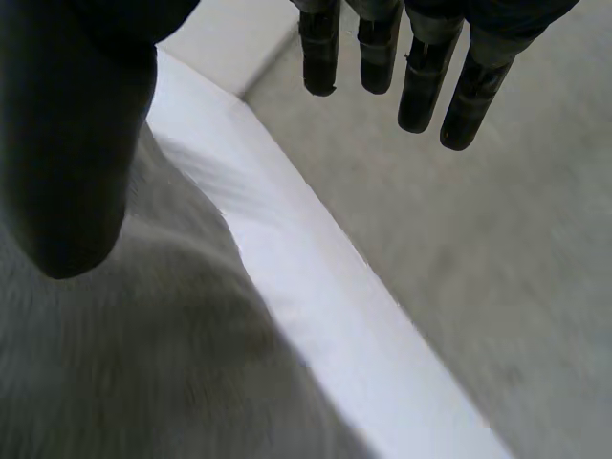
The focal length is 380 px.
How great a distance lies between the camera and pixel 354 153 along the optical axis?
719 millimetres

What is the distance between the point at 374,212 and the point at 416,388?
1.016ft

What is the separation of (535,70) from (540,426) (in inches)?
20.21

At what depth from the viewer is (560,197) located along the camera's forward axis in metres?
0.53

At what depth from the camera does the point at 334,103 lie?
76.1 centimetres

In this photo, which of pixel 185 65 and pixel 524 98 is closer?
pixel 524 98

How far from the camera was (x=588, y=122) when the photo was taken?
0.52 meters

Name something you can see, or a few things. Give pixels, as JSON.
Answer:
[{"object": "towel", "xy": [143, 362]}]

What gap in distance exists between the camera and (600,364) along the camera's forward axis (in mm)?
479

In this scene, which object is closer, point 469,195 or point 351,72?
point 469,195

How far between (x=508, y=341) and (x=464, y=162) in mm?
281

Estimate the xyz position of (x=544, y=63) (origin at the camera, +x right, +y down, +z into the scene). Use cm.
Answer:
(36.6, -24.6, 56.4)

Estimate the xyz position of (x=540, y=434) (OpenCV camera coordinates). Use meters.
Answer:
(0.320, 0.280, 0.502)

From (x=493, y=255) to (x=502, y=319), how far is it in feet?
0.31

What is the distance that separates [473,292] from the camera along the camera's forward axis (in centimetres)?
57.2

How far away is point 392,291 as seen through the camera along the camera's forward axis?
0.64m

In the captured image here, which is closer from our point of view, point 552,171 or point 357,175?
point 552,171

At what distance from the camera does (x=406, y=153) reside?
0.66 m
